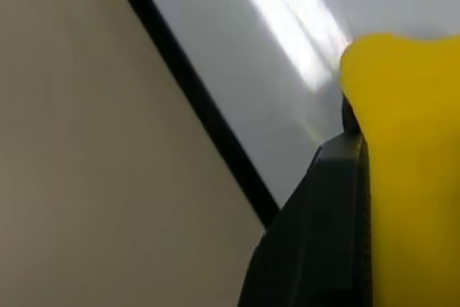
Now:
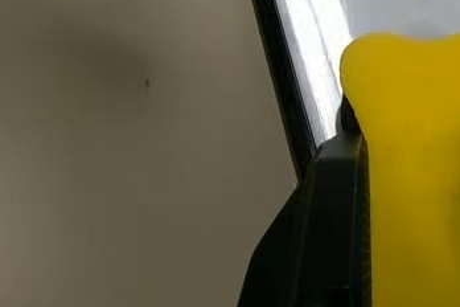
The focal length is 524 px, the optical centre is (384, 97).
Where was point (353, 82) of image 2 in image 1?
moved
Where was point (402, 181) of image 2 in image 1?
moved
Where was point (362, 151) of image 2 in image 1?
on the gripper
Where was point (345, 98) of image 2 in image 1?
on the gripper
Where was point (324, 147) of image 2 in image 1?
on the gripper
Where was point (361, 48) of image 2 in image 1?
moved
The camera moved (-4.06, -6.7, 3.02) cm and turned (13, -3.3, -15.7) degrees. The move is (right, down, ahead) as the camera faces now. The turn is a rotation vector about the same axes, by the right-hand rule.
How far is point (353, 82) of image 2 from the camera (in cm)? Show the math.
In image 1: it moved, so can't triangulate
Estimated depth ≈ 9.8 cm
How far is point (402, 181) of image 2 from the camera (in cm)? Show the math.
In image 1: it moved, so can't triangulate
Estimated depth ≈ 9.0 cm
